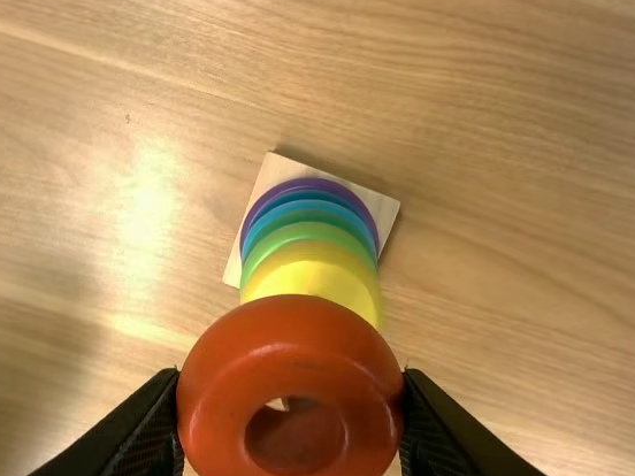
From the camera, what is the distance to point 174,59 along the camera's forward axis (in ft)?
0.848

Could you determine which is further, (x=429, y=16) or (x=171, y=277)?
(x=171, y=277)

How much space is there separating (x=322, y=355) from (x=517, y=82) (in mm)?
250

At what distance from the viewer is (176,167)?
27.3 cm

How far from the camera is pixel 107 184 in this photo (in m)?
0.274

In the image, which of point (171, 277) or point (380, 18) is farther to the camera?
point (171, 277)

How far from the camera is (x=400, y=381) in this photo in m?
0.084

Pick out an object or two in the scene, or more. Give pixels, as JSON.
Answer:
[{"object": "yellow ring", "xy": [318, 276]}, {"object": "orange ring", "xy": [284, 337]}]

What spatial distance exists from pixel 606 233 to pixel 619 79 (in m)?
0.092

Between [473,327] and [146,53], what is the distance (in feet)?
0.879

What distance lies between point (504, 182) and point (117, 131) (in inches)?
9.43

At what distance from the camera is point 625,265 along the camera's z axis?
292 mm

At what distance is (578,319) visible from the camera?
0.984ft

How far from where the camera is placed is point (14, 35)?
25.3 cm

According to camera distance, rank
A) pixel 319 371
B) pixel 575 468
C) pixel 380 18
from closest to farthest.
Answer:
pixel 319 371
pixel 380 18
pixel 575 468

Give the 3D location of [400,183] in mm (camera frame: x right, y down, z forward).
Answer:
(51, -34, 278)

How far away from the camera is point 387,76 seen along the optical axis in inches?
10.38

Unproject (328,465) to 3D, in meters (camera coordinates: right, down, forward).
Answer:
(0.002, 0.041, 0.082)
